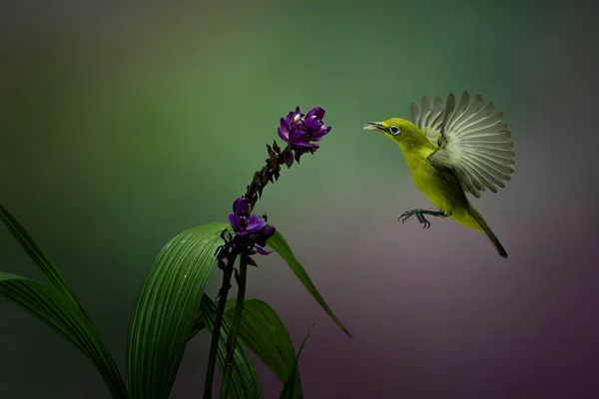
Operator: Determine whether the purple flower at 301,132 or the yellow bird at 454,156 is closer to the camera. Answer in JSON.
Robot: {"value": "purple flower"}
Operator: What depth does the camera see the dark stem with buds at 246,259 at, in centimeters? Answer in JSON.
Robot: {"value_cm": 39.0}
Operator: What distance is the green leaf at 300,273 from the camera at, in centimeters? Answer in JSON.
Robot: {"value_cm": 42.3}
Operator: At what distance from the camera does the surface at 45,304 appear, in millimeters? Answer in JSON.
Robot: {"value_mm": 395}
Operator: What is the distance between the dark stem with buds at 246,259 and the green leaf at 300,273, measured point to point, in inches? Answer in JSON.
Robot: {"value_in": 1.7}
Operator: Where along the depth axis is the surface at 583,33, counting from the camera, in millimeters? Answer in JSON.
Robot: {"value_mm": 563}
